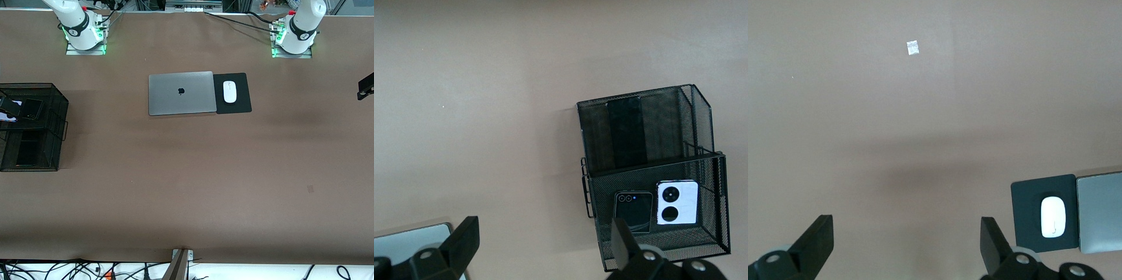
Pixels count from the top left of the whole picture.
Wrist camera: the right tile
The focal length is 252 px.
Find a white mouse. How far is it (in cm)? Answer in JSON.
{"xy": [1052, 216], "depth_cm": 62.7}
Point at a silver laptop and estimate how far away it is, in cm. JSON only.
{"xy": [1103, 213], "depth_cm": 63.2}
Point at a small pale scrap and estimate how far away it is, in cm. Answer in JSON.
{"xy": [913, 47], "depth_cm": 57.7}
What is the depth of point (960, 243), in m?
0.660
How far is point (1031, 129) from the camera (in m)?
0.604
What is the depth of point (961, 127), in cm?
60.7
